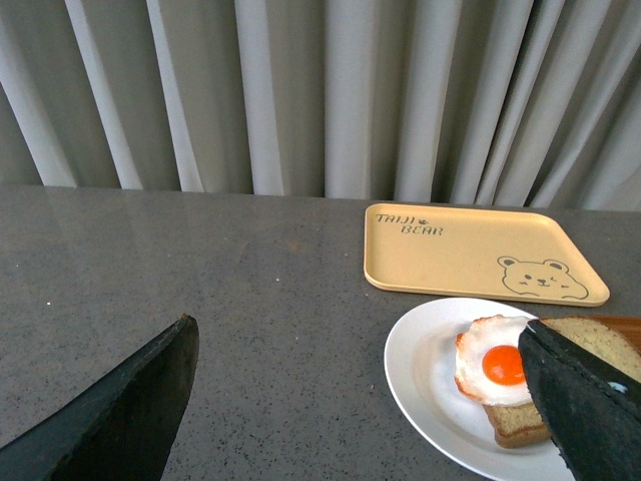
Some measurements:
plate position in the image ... (422, 372)
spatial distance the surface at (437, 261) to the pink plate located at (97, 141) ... Pink plate not found
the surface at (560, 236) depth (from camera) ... 600 millimetres
